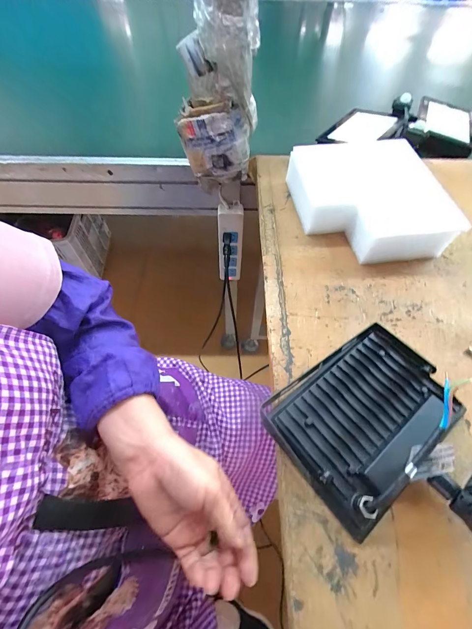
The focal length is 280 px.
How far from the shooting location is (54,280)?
0.903 feet

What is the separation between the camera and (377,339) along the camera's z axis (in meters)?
0.332

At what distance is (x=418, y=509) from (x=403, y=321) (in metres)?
0.210

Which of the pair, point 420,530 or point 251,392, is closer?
point 420,530

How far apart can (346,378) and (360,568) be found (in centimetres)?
16.2

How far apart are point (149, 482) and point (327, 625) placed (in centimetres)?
17.8

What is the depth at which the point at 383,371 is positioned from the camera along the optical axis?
0.313 m

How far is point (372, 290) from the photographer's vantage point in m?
0.392

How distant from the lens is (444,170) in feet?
1.898

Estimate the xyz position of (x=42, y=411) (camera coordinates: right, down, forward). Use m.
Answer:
(-0.155, 0.077, 0.225)

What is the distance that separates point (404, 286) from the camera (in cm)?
40.0

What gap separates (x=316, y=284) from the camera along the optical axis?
0.390m

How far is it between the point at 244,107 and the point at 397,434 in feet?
1.681

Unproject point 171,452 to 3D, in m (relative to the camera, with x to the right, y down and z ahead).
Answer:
(-0.056, 0.122, 0.247)

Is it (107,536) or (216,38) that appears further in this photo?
(216,38)

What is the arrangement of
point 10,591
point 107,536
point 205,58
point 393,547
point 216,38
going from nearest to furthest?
point 10,591, point 393,547, point 107,536, point 216,38, point 205,58

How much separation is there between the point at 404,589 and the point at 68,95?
98.8 centimetres

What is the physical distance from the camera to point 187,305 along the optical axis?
1847 mm

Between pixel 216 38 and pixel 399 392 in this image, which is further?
pixel 216 38

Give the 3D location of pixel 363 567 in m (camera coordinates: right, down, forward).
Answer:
(0.109, 0.216, 0.241)

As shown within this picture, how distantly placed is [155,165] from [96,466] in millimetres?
557

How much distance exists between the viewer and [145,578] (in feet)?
1.006

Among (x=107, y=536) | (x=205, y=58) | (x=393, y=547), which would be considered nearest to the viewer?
(x=393, y=547)
